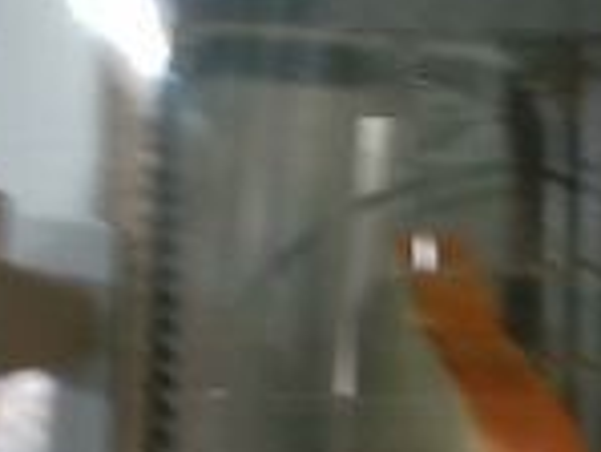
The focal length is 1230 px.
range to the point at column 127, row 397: 168 mm
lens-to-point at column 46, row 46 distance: 179 mm
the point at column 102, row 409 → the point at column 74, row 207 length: 29 mm
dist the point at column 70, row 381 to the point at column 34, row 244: 20 mm
